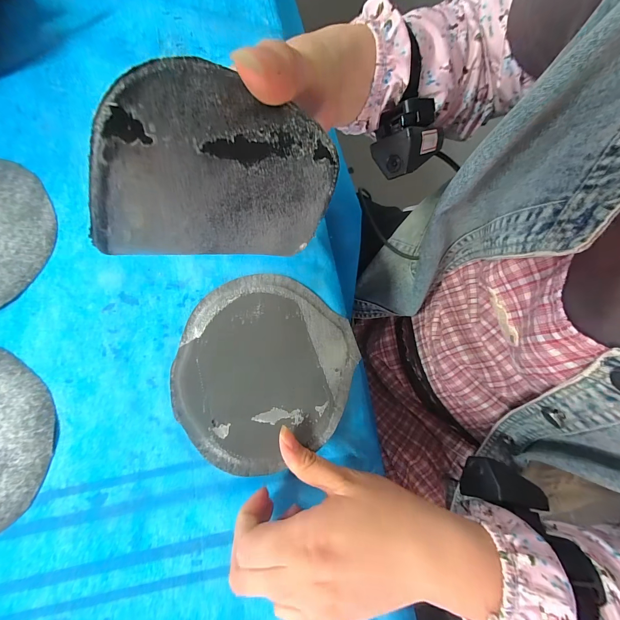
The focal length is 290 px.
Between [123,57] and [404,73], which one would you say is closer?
[404,73]

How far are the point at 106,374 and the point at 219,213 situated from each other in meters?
0.200

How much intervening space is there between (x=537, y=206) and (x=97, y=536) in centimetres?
37.8

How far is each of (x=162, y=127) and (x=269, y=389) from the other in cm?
17.9

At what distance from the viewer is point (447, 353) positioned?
1.031ft

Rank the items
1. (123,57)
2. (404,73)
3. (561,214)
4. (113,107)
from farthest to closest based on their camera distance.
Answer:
(123,57) → (404,73) → (561,214) → (113,107)

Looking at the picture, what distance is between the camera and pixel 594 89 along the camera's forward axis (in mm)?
154

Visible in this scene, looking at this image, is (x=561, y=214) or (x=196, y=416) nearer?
(x=561, y=214)

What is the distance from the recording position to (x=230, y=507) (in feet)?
0.716

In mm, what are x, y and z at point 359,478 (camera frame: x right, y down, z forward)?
(32, 111, 190)

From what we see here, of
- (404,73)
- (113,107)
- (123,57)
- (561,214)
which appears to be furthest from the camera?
(123,57)

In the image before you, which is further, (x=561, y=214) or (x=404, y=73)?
(x=404, y=73)

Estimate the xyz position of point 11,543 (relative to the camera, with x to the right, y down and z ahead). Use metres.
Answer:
(-0.221, 0.173, 0.213)

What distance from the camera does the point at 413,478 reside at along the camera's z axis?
1.212 feet

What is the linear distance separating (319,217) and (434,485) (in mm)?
388

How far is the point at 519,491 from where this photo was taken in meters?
0.223

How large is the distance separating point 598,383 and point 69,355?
0.369 metres

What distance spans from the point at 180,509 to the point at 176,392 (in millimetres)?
87

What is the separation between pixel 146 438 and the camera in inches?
8.95

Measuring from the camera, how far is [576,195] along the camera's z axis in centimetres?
15.4

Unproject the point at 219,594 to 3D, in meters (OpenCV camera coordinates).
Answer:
(-0.065, 0.206, 0.208)

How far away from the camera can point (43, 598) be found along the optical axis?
0.683 feet

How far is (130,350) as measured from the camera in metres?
0.241
